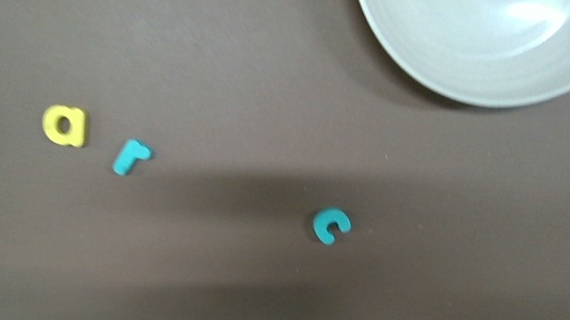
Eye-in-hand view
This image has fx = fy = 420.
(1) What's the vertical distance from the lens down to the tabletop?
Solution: The lens's height over the tabletop is 11.0 inches.
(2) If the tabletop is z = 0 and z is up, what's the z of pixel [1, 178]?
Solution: Relative to the tabletop, the height of pixel [1, 178] is 0.0 inches.
